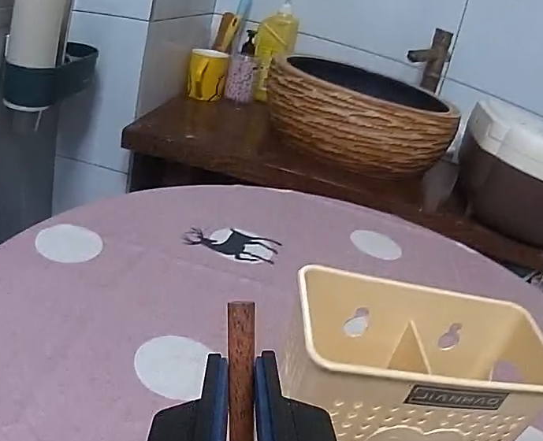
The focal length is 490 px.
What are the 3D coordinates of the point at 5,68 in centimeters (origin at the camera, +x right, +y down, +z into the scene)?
(-38.8, -23.0, 61.3)

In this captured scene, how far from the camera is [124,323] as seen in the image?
0.39 meters

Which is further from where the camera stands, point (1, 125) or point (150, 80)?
point (150, 80)

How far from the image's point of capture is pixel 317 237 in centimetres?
60.8

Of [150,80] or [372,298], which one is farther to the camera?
[150,80]

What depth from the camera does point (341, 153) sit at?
0.82 metres

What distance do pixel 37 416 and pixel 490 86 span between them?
119.3 cm

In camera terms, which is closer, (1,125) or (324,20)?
(1,125)

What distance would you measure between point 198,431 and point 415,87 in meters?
1.07

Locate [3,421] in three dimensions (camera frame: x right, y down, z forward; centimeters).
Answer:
(-18.0, 13.5, 27.0)

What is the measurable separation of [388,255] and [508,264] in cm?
34.3

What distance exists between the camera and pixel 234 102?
1.07 metres

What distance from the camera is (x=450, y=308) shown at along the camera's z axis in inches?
10.22

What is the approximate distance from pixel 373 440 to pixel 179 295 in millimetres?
268

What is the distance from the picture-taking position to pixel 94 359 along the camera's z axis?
34.6cm

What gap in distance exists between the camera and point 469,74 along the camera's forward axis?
3.620 feet

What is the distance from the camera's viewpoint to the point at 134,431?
298 mm

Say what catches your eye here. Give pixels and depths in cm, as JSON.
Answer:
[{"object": "pink dotted tablecloth", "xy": [83, 314], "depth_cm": 38.5}, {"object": "cream utensil holder", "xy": [422, 385], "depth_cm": 19.3}]
